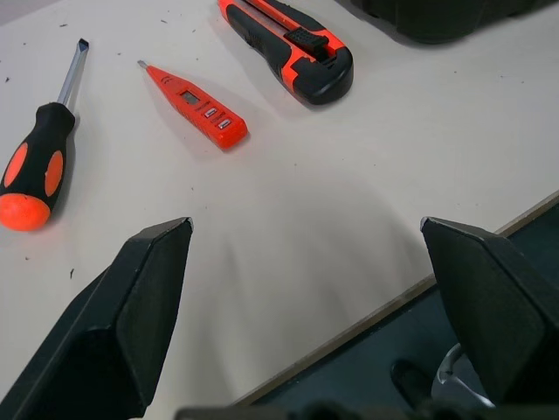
> From where this photo was taken, how far away is pixel column 341, row 88?
(A) 0.109 metres
(B) 0.177 metres
(C) 0.067 metres
(B) 0.177 metres
> what depth is pixel column 475, row 52 at
(A) 0.178 metres
(B) 0.338 metres
(A) 0.178 metres
> Depth of pixel column 429, row 165 minus depth of pixel column 230, row 349?
(A) 0.013 metres
(B) 0.027 metres
(B) 0.027 metres
> 0.3 metres — is pixel column 285, row 258 closer than that to the camera?
(A) Yes
(B) No
(A) Yes
> Please give distance of pixel column 230, row 349 from pixel column 142, row 110.
(A) 0.145 metres
(B) 0.227 metres
(A) 0.145 metres
